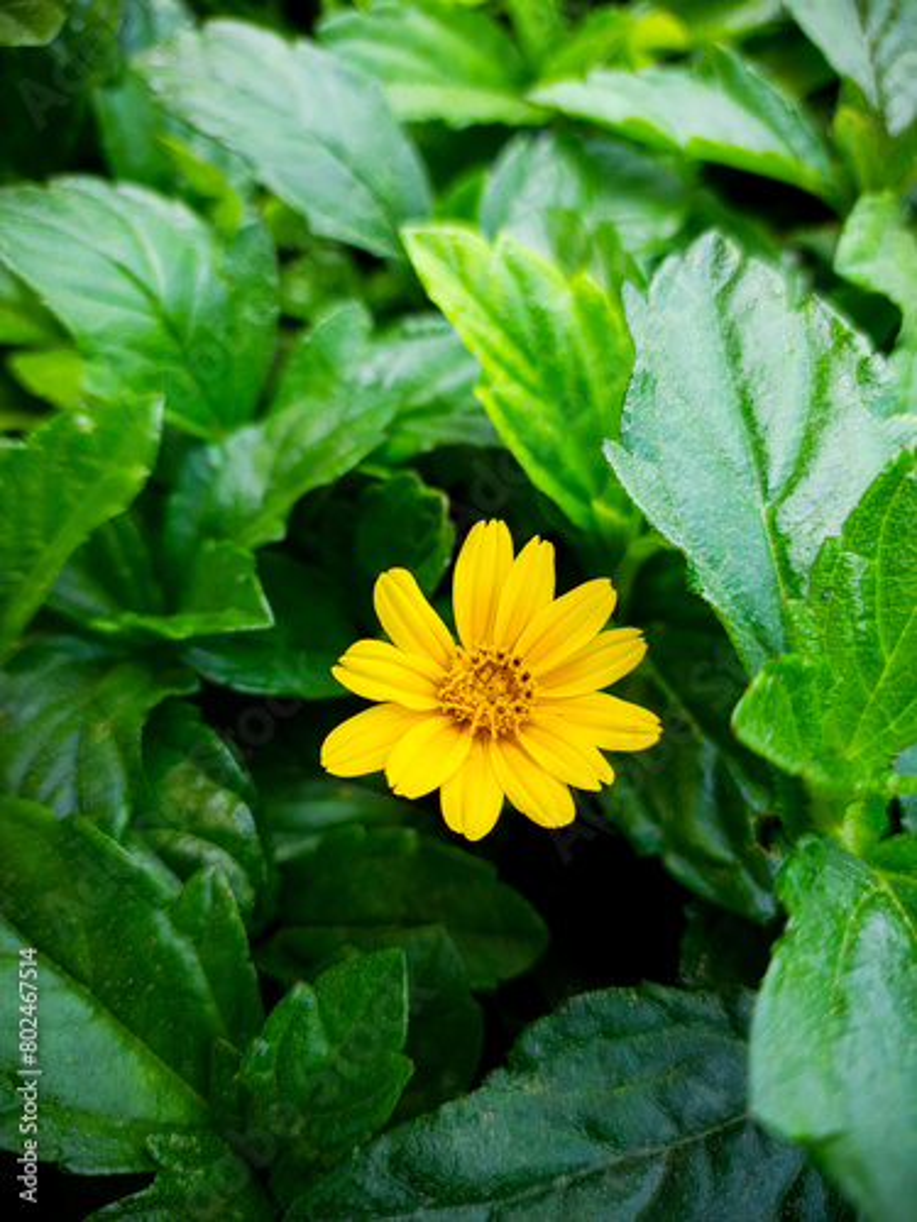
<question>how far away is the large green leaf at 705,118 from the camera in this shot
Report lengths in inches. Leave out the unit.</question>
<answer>6.4</answer>
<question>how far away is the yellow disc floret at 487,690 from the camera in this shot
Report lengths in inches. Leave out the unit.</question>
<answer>5.0</answer>
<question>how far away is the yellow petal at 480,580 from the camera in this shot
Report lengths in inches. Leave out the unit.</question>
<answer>5.0</answer>
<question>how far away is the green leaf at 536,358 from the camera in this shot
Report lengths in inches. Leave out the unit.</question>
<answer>5.4</answer>
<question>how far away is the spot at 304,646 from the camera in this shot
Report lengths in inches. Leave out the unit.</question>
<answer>5.6</answer>
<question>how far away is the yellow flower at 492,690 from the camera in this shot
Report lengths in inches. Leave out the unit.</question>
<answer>5.0</answer>
